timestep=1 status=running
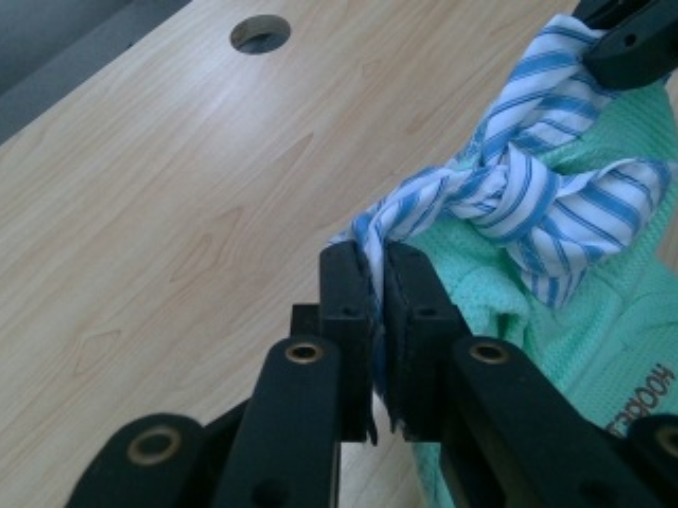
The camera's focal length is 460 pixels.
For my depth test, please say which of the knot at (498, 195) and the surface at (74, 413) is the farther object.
I think the surface at (74, 413).
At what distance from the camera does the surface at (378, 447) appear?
211 millimeters or so.
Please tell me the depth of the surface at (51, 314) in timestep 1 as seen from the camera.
That's 254 millimeters.
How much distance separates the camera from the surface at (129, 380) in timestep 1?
I'd estimate 233 millimeters.
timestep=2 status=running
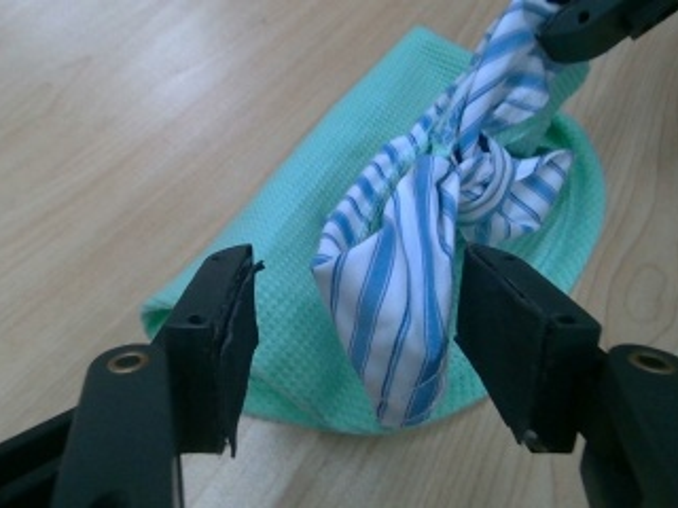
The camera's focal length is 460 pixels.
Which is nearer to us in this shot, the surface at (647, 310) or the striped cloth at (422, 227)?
The striped cloth at (422, 227) is closest.
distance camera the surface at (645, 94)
Looks like 218 millimeters.
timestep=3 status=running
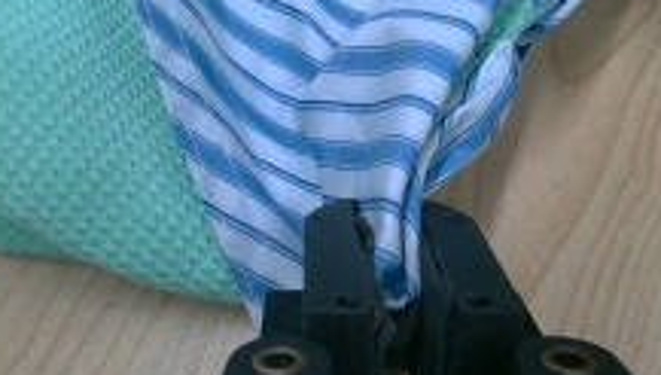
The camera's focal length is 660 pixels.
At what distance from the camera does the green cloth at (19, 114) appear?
I'd estimate 114 millimeters.
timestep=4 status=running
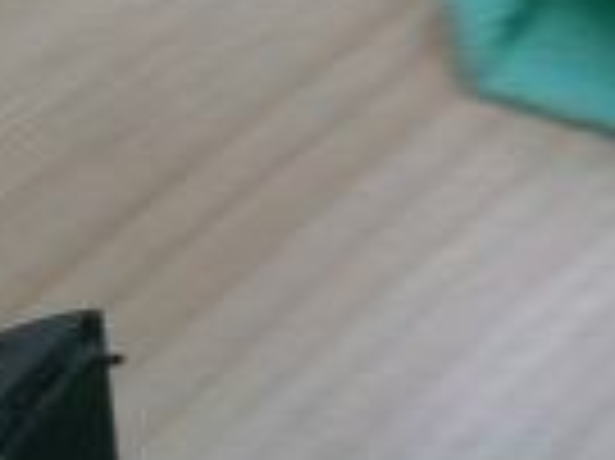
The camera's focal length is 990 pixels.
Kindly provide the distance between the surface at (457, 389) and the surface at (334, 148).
Just about 47 millimeters.
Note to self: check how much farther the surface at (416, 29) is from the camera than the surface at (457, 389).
35 millimeters, approximately.
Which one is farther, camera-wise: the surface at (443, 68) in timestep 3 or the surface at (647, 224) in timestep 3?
The more distant is the surface at (647, 224) in timestep 3.
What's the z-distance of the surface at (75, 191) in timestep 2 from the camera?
Roughly 193 millimeters from the viewpoint.
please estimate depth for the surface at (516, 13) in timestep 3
The depth is 112 millimeters.
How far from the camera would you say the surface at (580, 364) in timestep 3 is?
The surface at (580, 364) in timestep 3 sits about 70 millimeters away.
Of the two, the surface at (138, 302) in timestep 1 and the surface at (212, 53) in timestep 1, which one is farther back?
The surface at (212, 53) in timestep 1 lies farther out.
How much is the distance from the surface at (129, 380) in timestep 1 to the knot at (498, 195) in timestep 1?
approx 210 millimeters
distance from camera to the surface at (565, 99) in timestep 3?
137 millimeters or so.
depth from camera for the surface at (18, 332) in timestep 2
Roughly 162 millimeters from the viewpoint.
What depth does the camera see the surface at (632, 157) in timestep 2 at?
201 millimeters.
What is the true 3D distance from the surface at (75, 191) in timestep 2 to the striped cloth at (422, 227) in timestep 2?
170 millimeters or so.
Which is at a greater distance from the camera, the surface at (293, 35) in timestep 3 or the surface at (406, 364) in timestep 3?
The surface at (293, 35) in timestep 3 is the farther one.
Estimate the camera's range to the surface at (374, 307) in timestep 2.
85 millimeters, roughly.
